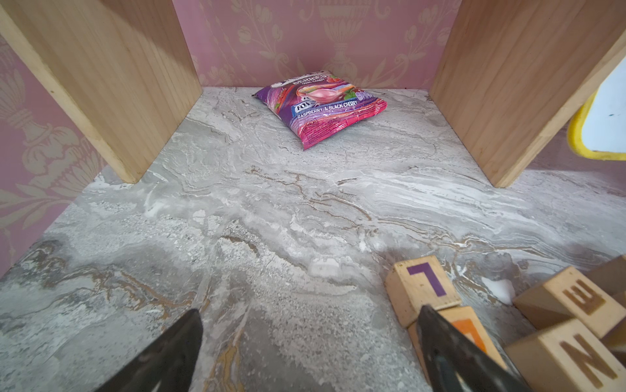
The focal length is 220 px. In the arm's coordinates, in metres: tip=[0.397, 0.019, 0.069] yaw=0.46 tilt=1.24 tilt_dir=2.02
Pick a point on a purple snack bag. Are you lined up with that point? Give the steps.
Purple snack bag: pixel (320, 108)
Where the gripper would land if lowered straight down: (309, 349)
Gap right in the image ≈ 0.013 m
Gap up in the image ≈ 0.215 m
Image right, in the arm's axes = (cos(yaw), sin(yaw)) = (cos(0.46), sin(0.46)) = (0.896, 0.444)
Image up, in the arm's axes = (-sin(yaw), cos(yaw)) = (-0.444, 0.896)
Move = gap right * image right + gap up * image up = 0.013 * (0.896, 0.444) + 0.215 * (-0.444, 0.896) = (-0.084, 0.198) m
New position = tip + move = (0.397, 0.019) + (-0.084, 0.198) = (0.313, 0.217) m
Length of the move = sqrt((-0.084)^2 + 0.198^2) = 0.215 m
Lined up (within 0.02 m)? 0.215 >= 0.02, so no
